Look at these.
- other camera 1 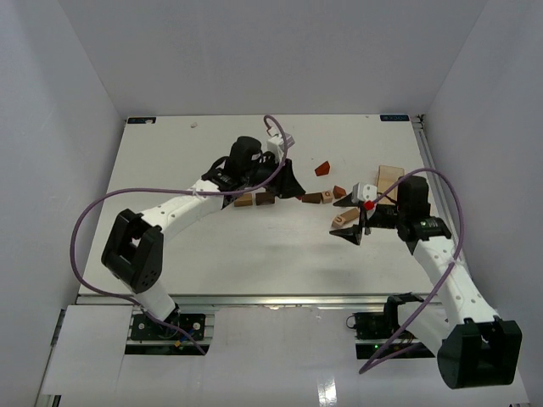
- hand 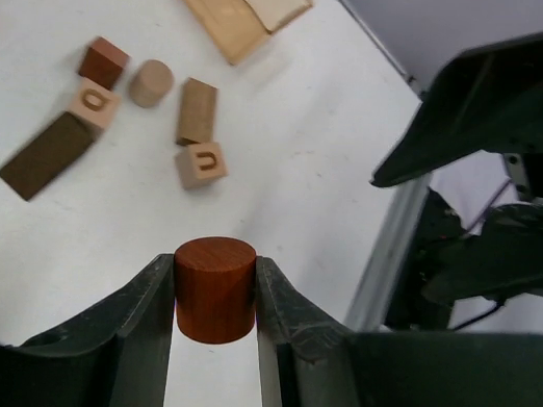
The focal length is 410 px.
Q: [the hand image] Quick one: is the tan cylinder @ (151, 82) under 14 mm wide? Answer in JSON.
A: {"answer": false}
